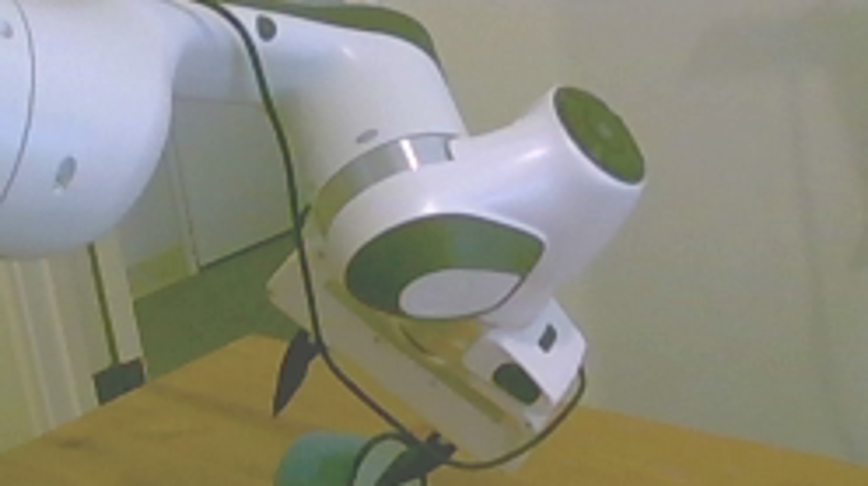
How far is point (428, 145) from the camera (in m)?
0.714
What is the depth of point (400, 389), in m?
0.886
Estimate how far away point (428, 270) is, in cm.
69.5
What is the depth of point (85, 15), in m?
0.559
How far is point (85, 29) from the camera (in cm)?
54.9
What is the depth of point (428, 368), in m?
0.867
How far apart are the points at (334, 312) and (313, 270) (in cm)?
3.2
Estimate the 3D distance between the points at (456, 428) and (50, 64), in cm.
43.9
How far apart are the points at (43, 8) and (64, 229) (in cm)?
8.6
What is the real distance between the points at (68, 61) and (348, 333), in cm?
38.7
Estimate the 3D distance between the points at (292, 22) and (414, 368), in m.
0.258
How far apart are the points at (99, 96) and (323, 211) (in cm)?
20.3
